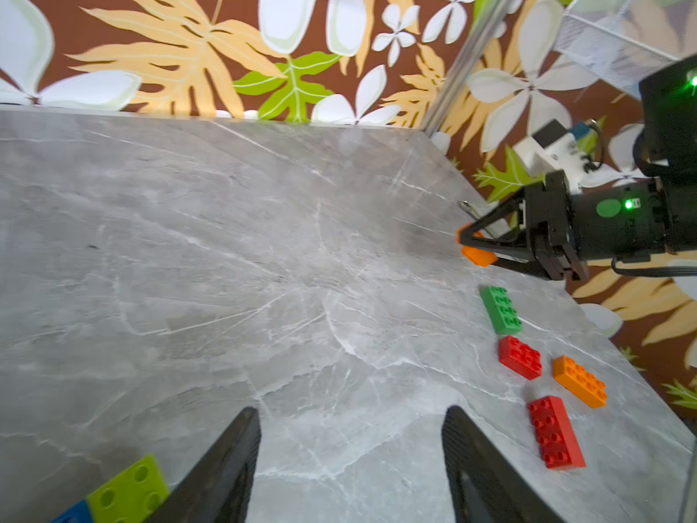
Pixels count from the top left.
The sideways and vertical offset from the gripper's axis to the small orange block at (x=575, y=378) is 0.30 metres right and 0.22 metres down.
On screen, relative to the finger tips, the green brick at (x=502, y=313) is higher.
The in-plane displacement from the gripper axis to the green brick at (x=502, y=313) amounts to 0.21 metres right and 0.16 metres down.
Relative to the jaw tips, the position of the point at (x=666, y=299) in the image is higher.
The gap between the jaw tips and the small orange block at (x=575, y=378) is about 0.43 metres.
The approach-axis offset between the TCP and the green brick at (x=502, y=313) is 0.27 metres.
